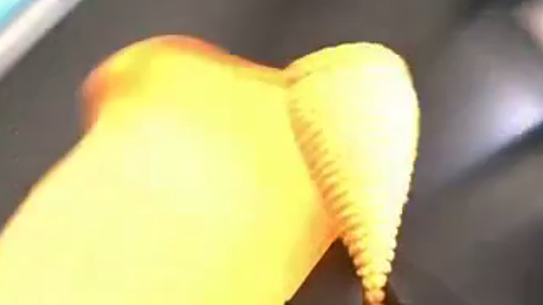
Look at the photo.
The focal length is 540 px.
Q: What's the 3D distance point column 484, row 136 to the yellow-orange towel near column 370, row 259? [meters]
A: They're about 0.449 m apart.
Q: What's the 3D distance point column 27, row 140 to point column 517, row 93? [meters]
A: They're about 0.482 m apart.
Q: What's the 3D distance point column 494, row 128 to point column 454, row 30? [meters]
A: They're about 0.106 m apart.
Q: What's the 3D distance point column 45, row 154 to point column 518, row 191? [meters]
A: They're about 0.417 m apart.
